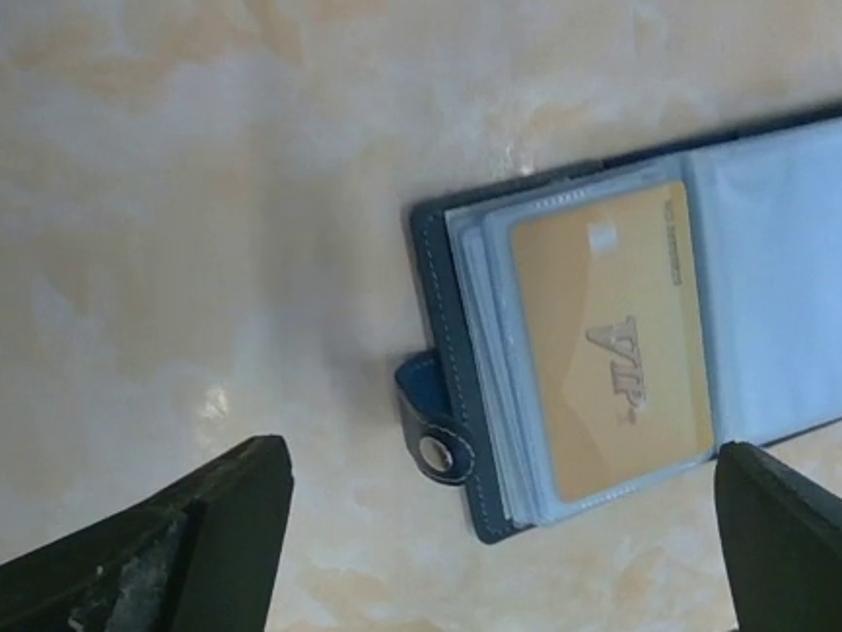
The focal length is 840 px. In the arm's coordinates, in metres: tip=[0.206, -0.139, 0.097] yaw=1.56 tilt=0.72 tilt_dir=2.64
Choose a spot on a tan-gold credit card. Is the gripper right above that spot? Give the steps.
Tan-gold credit card: pixel (605, 253)
Going straight down, the gripper lands at: (373, 352)
Error right in the image ~ 0.064 m
Error up in the image ~ 0.026 m
Image right, in the arm's axes = (cos(yaw), sin(yaw)) = (cos(1.56), sin(1.56)) = (0.011, 1.000)
Image up, in the arm's axes = (-sin(yaw), cos(yaw)) = (-1.000, 0.011)
Move = error right * image right + error up * image up = 0.064 * (0.011, 1.000) + 0.026 * (-1.000, 0.011) = (-0.025, 0.064) m
Goal = tip + move = (0.206, -0.139) + (-0.025, 0.064) = (0.181, -0.075) m
Length of the move = sqrt((-0.025)**2 + 0.064**2) = 0.069 m
Lined up (within 0.02 m)? 0.069 >= 0.02, so no
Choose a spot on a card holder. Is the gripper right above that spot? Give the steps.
Card holder: pixel (673, 273)
Going straight down, the gripper lands at: (373, 352)
Error right in the image ~ 0.086 m
Error up in the image ~ 0.019 m
Image right, in the arm's axes = (cos(yaw), sin(yaw)) = (cos(1.56), sin(1.56)) = (0.011, 1.000)
Image up, in the arm's axes = (-sin(yaw), cos(yaw)) = (-1.000, 0.011)
Move = error right * image right + error up * image up = 0.086 * (0.011, 1.000) + 0.019 * (-1.000, 0.011) = (-0.018, 0.086) m
Goal = tip + move = (0.206, -0.139) + (-0.018, 0.086) = (0.188, -0.053) m
Length of the move = sqrt((-0.018)**2 + 0.086**2) = 0.088 m
Lined up (within 0.02 m)? 0.088 >= 0.02, so no
